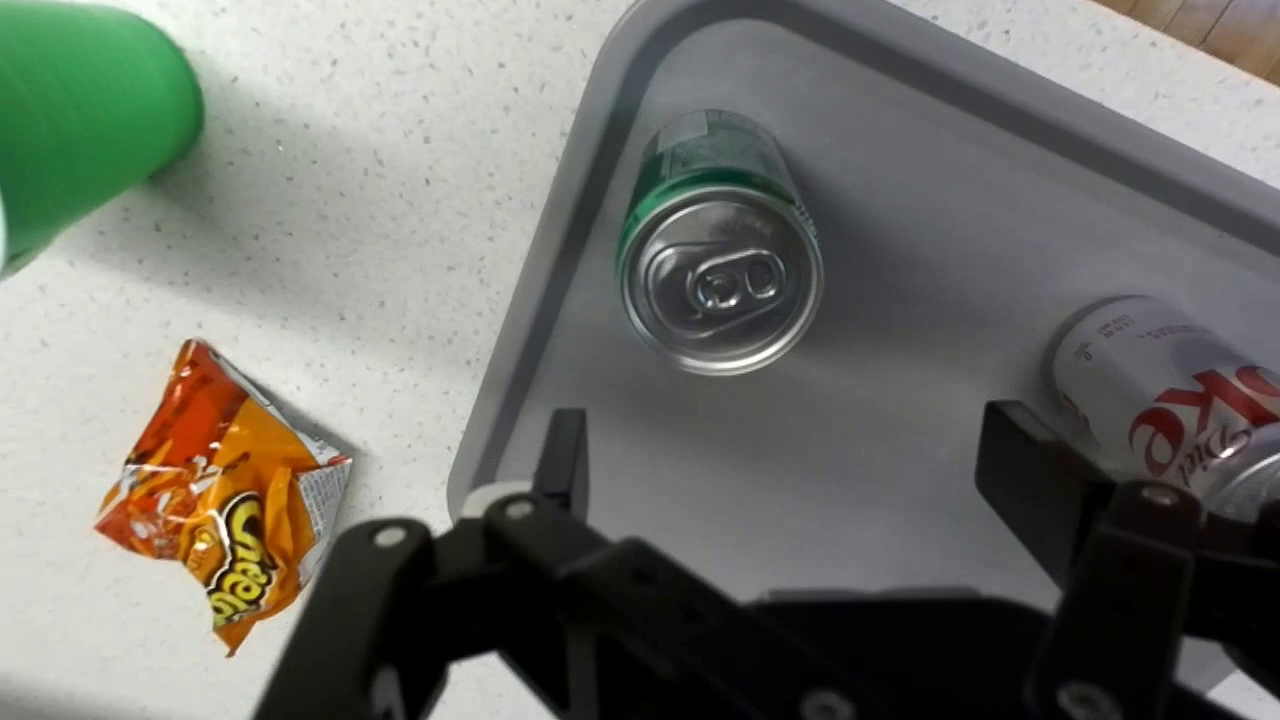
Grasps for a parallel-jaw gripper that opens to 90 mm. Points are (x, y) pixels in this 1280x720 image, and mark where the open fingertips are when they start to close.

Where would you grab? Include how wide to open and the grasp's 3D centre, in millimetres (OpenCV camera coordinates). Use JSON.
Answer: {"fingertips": [[590, 260], [845, 231]], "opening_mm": 77, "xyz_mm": [21, -32, 219]}

